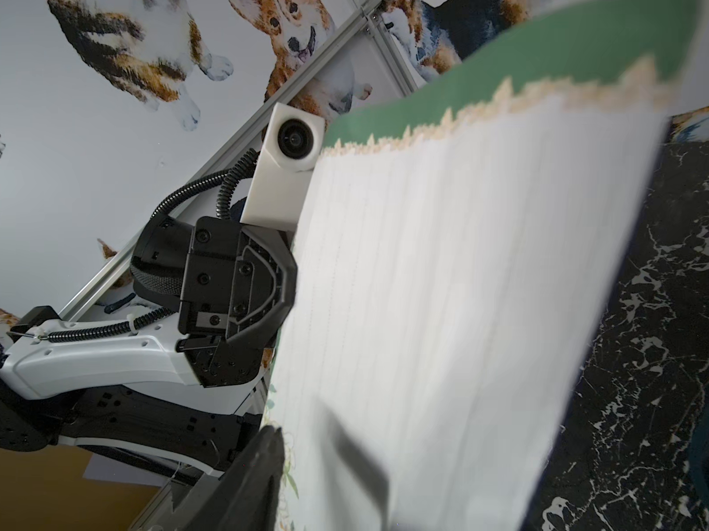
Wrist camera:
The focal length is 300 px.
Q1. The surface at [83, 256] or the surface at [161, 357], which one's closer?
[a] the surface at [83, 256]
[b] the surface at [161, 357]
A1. [b] the surface at [161, 357]

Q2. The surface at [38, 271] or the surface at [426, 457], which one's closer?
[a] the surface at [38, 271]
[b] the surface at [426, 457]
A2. [b] the surface at [426, 457]

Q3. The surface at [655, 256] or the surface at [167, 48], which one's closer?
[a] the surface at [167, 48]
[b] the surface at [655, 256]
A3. [b] the surface at [655, 256]

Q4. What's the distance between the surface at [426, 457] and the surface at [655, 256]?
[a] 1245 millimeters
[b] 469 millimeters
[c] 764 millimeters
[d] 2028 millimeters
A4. [b] 469 millimeters

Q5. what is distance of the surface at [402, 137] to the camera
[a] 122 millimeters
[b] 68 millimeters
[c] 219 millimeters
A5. [b] 68 millimeters

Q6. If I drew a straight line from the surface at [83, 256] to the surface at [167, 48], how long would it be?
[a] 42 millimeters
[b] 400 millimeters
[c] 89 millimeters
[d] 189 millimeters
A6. [b] 400 millimeters

